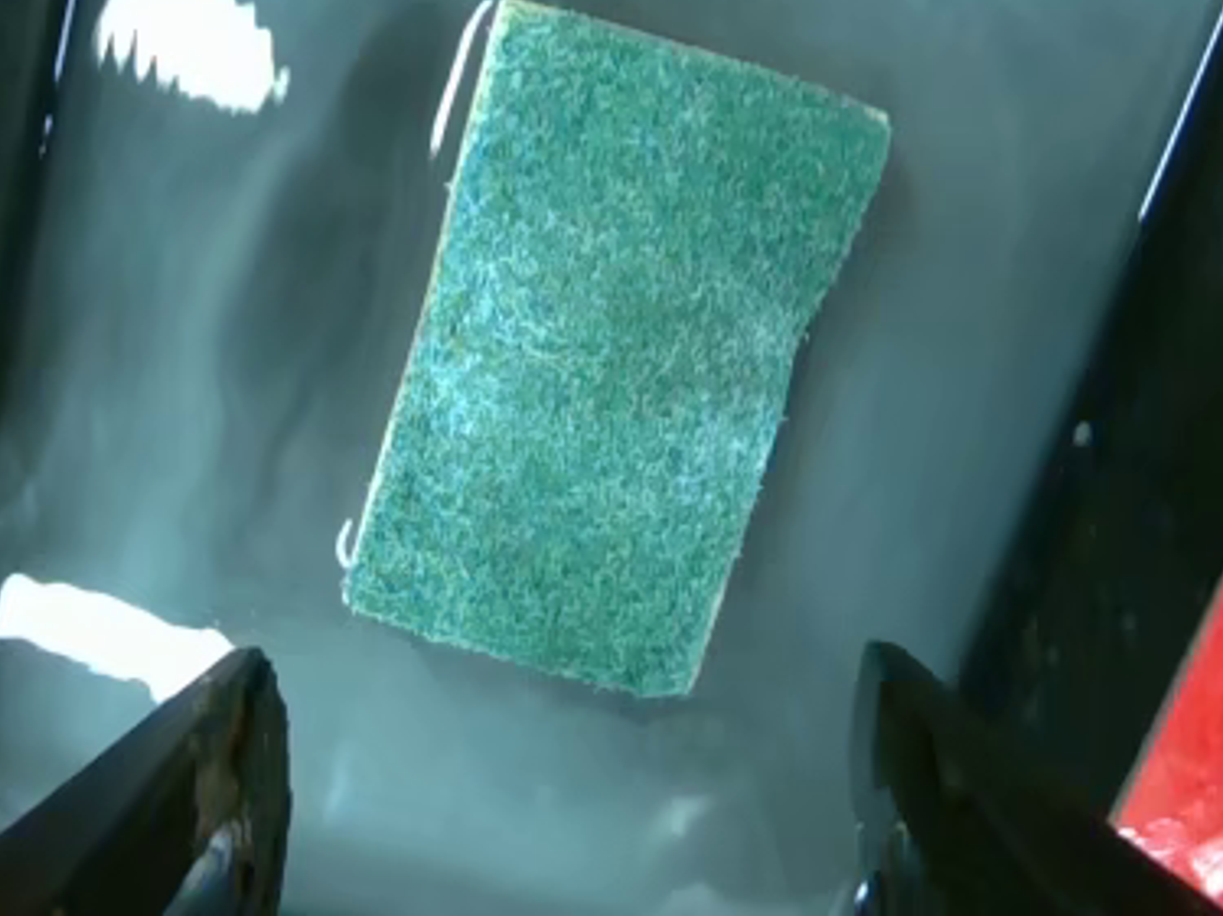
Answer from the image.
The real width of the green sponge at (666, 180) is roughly 2 in.
